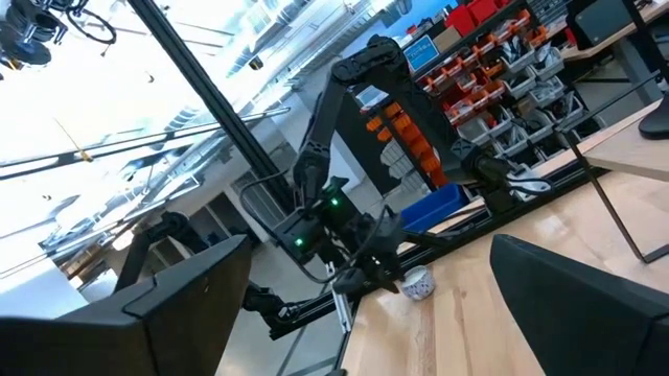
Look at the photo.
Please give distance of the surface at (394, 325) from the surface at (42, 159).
roughly 4.21 m
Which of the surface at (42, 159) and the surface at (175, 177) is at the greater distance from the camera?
the surface at (175, 177)
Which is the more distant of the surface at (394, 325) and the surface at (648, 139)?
the surface at (394, 325)
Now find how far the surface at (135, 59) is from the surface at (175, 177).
roughly 1.63 m
